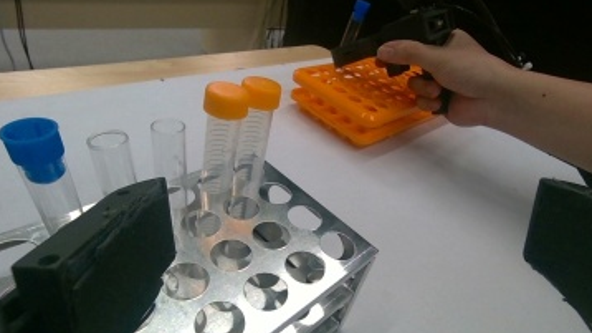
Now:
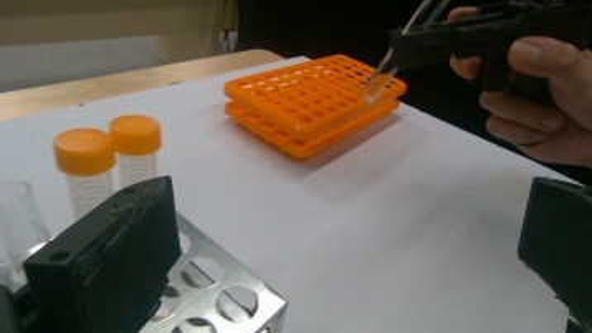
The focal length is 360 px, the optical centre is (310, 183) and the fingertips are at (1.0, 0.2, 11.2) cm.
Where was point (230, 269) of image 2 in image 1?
[325, 220]
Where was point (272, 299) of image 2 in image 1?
[363, 247]
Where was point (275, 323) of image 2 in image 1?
[360, 274]
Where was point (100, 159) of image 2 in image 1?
[238, 107]
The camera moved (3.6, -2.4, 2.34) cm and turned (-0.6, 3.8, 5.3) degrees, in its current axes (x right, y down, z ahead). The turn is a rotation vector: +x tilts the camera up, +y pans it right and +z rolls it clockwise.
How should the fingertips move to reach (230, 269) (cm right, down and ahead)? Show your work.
In image 1: (325, 220)
Lens distortion: small
Corrected for the turn = (325, 220) rotated by (0.6, -3.8, -5.3) degrees = (304, 216)
Shift in x = 304 - 230 = 74 px
Pixels from centre = 304 - 310 = -6 px
Depth = (focal length * move right - pixels from centre * move ahead) / shift = (360 * 3.6 - (-6) * 2.34) / 74 = (1296 - (-14.04)) / 74 = 1310.04 / 74 = 17.7 cm
Right of the camera = (x - centre x) * depth / focal length = (230 - 310) * 17.7 / 360 = -3.9 cm
Down from the camera = (y - centre y) * depth / focal length = (269 - 183) * 17.7 / 360 = 4.2 cm
Offset = (right, down, depth) - fingertips = (-3.9, 4.2, 17.7) - (1.0, 0.2, 11.2) = (-4.9, 4.0, 6.5) cm
Between the fingers? no
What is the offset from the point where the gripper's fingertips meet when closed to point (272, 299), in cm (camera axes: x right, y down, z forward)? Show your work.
In image 1: (363, 247)
Lens distortion: small
Corrected for the turn = (363, 247) rotated by (0.6, -3.8, -5.3) degrees = (344, 239)
Shift in x = 344 - 272 = 72 px
Pixels from centre = 344 - 310 = 34 px
Depth = (focal length * move right - pixels from centre * move ahead) / shift = (360 * 3.6 - 34 * 2.34) / 72 = (1296 - 79.56) / 72 = 1216.44 / 72 = 16.9 cm
Right of the camera = (x - centre x) * depth / focal length = (272 - 310) * 16.9 / 360 = -1.8 cm
Down from the camera = (y - centre y) * depth / focal length = (299 - 183) * 16.9 / 360 = 5.4 cm
Offset = (right, down, depth) - fingertips = (-1.8, 5.4, 16.9) - (1.0, 0.2, 11.2) = (-2.8, 5.2, 5.7) cm
Between the fingers? no
